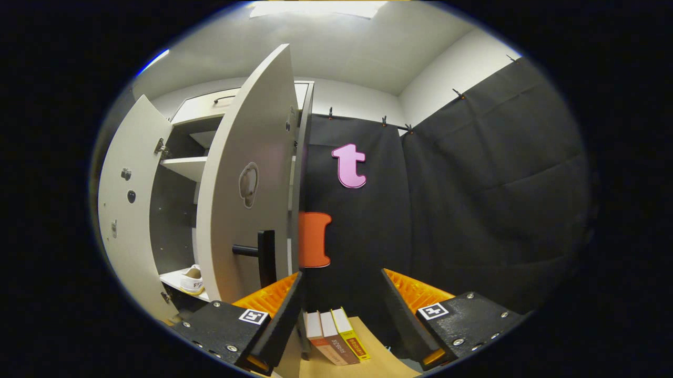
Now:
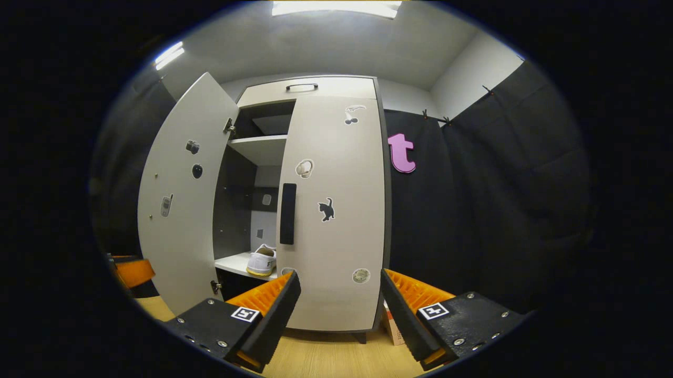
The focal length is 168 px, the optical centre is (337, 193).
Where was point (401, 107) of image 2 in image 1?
[359, 114]
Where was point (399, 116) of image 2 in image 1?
[354, 124]
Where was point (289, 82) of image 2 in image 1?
[221, 93]
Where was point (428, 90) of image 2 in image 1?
[397, 95]
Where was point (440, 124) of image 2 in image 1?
[401, 132]
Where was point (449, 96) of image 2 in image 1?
[417, 102]
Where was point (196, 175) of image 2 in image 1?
[131, 200]
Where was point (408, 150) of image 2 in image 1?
[358, 162]
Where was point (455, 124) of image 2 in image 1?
[417, 132]
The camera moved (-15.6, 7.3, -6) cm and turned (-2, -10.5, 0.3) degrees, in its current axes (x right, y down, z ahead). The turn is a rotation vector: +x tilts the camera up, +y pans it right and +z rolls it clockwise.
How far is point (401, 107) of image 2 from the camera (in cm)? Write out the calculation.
In image 1: (359, 114)
Lens distortion: too large to triangulate
Depth ≈ 156.1 cm
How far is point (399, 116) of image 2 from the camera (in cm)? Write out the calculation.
In image 1: (354, 124)
Lens distortion: too large to triangulate
Depth ≈ 102.7 cm
